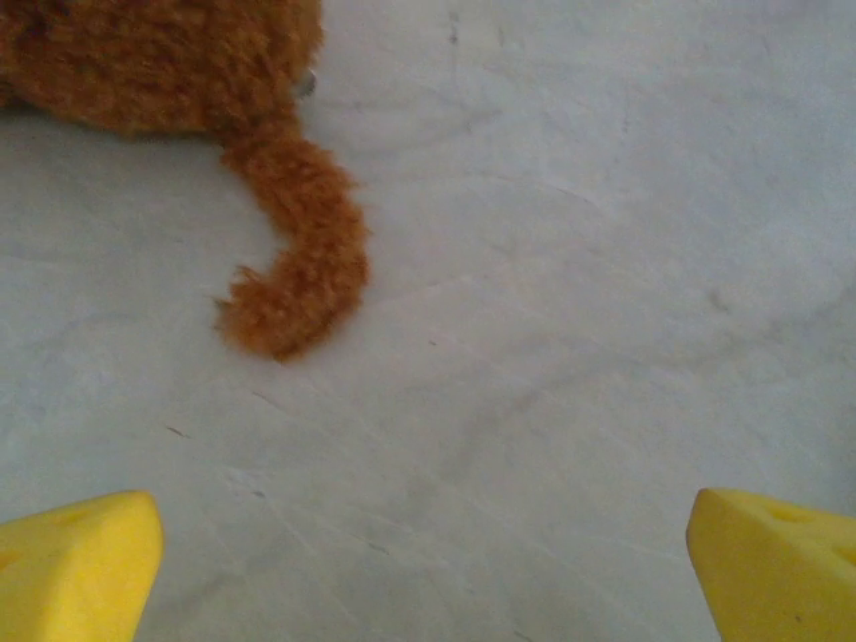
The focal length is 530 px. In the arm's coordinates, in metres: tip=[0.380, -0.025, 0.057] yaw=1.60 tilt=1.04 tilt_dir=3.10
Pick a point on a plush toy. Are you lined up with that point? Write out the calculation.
Plush toy: at (216, 67)
Spot straight below the gripper: (403, 558)
Error right in the image ≈ -0.062 m
Error up in the image ≈ 0.128 m
Image right, in the arm's axes = (cos(yaw), sin(yaw)) = (cos(1.60), sin(1.60)) = (-0.029, 1.000)
Image up, in the arm's axes = (-sin(yaw), cos(yaw)) = (-1.000, -0.029)
Move = error right * image right + error up * image up = -0.062 * (-0.029, 1.000) + 0.128 * (-1.000, -0.029) = (-0.126, -0.066) m
Goal = tip + move = (0.380, -0.025) + (-0.126, -0.066) = (0.254, -0.091) m
Distance to move = sqrt((-0.126)^2 + (-0.066)^2) = 0.142 m
Lined up (within 0.02 m)? 0.142 >= 0.02, so no
